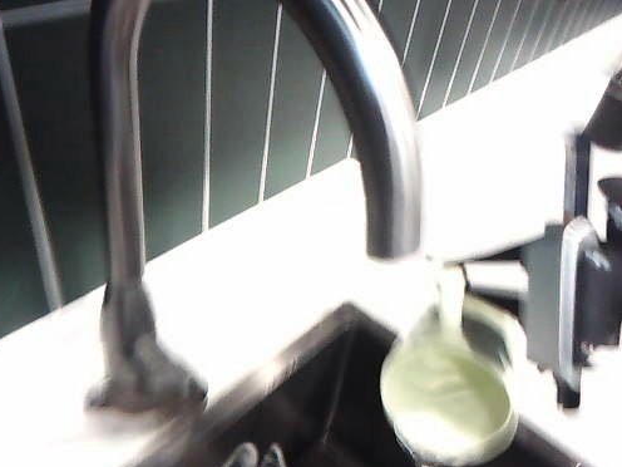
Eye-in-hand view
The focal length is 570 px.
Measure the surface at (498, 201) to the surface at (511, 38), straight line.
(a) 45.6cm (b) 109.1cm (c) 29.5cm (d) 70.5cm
c
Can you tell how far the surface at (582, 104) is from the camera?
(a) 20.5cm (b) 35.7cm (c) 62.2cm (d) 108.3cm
d
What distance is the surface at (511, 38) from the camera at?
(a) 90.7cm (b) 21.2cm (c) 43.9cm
a
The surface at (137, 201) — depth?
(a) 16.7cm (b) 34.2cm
b
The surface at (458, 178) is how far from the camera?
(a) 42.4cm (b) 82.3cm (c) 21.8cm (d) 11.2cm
b
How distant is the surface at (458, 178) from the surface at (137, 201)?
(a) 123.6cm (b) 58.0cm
b
